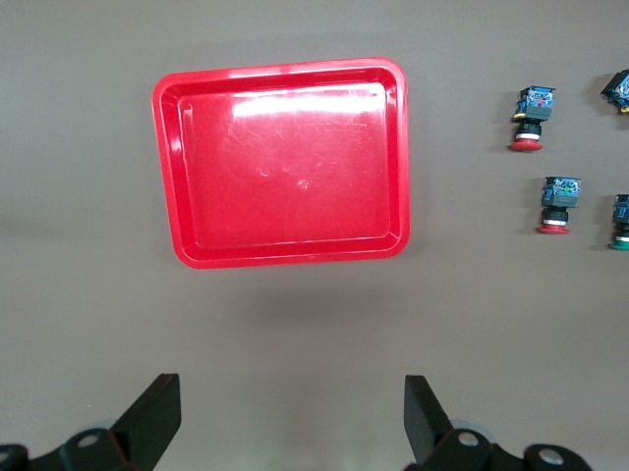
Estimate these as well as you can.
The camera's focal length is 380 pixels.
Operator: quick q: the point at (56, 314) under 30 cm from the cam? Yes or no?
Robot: no
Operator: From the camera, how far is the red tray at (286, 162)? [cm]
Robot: 53.1 cm
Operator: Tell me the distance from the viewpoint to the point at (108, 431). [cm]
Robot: 10.9 cm
